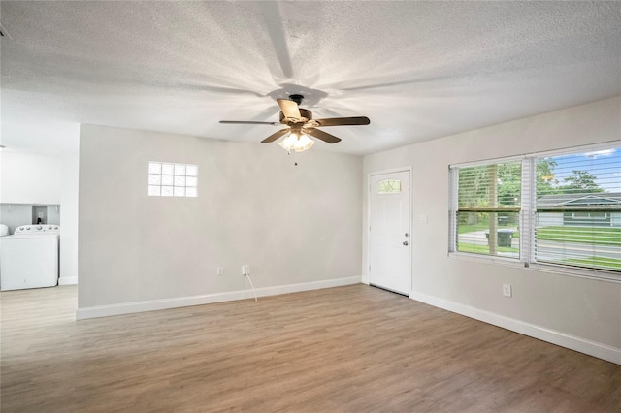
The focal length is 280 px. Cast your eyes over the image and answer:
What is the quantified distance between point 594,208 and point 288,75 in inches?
131

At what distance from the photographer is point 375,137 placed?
4.28 m

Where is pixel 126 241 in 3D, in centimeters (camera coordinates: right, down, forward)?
(-256, 49, 393)

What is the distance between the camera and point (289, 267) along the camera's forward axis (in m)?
5.02

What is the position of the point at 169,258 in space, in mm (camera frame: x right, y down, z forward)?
(-2076, 763, 4152)

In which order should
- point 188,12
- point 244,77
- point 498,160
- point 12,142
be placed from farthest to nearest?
point 12,142, point 498,160, point 244,77, point 188,12

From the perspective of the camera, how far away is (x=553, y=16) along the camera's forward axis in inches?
64.3

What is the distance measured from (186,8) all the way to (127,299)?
383 centimetres

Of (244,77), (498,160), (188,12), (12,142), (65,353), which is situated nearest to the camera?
(188,12)

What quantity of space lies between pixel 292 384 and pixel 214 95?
2709 mm

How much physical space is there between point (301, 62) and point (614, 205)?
3305mm

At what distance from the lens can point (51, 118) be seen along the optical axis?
11.4ft

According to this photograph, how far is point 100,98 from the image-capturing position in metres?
2.86

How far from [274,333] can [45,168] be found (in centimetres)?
592

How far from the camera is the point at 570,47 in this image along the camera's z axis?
1.92 m

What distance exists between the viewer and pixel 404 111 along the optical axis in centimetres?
319

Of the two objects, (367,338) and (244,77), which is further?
(367,338)

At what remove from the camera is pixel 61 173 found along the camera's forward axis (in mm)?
5613

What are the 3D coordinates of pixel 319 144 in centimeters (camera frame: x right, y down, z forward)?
(16, -107, 491)

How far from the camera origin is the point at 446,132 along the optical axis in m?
4.01

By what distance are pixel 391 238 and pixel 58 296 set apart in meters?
5.80

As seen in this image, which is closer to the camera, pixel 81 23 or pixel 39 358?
pixel 81 23

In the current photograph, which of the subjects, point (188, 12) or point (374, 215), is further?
point (374, 215)
